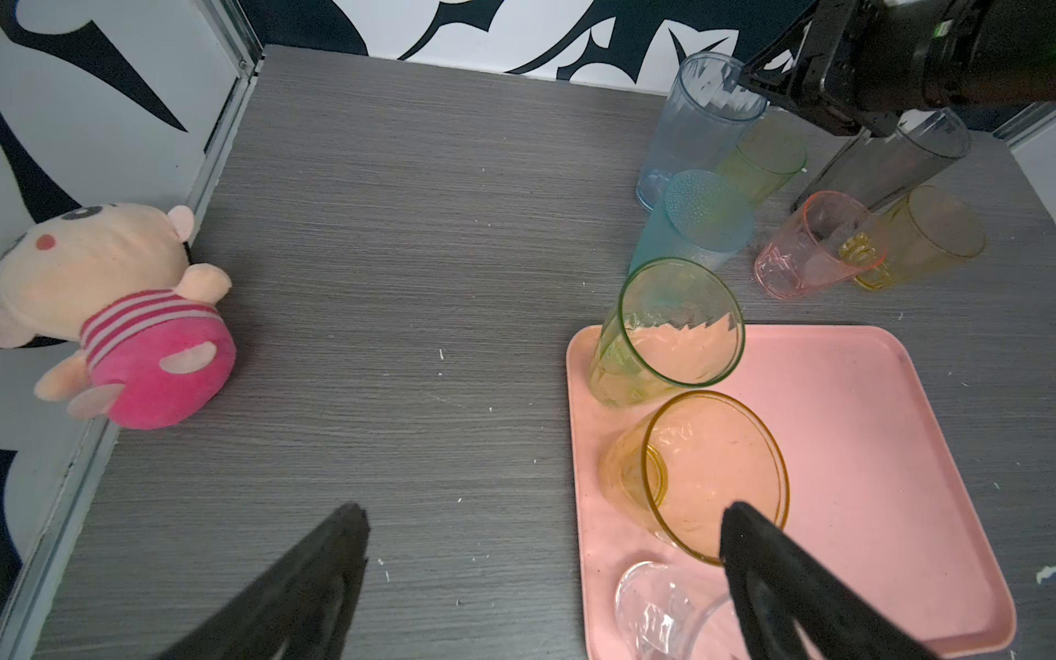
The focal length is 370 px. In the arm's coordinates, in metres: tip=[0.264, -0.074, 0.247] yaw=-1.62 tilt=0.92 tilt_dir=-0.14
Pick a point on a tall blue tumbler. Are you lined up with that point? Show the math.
Tall blue tumbler: pixel (691, 141)
Spot straight below the gripper: (501, 514)
Error right in the image ≈ 0.162 m
Error up in the image ≈ 0.293 m
Image right, in the arm's axes = (cos(yaw), sin(yaw)) = (cos(-1.62), sin(-1.62)) = (-0.049, -0.999)
Image up, in the arm's axes = (-sin(yaw), cos(yaw)) = (0.999, -0.049)
Move = error right × image right + error up × image up = 0.162 × (-0.049, -0.999) + 0.293 × (0.999, -0.049) = (0.285, -0.176) m
Target = tip + move = (0.264, -0.074) + (0.285, -0.176) = (0.549, -0.250) m
Length of the move = √(0.285² + (-0.176)²) = 0.335 m
Lined up (within 0.02 m)? 0.335 ≥ 0.02, so no
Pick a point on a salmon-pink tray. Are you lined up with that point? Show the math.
Salmon-pink tray: pixel (881, 514)
Spot straight below the gripper: (501, 514)
Error right in the image ≈ 0.351 m
Error up in the image ≈ -0.004 m
Image right, in the arm's axes = (cos(yaw), sin(yaw)) = (cos(-1.62), sin(-1.62)) = (-0.049, -0.999)
Image up, in the arm's axes = (-sin(yaw), cos(yaw)) = (0.999, -0.049)
Move = error right × image right + error up × image up = 0.351 × (-0.049, -0.999) + (-0.004) × (0.999, -0.049) = (-0.021, -0.350) m
Target = tip + move = (0.264, -0.074) + (-0.021, -0.350) = (0.243, -0.424) m
Length of the move = √((-0.021)² + (-0.350)²) = 0.351 m
Lined up (within 0.02 m)? 0.351 ≥ 0.02, so no
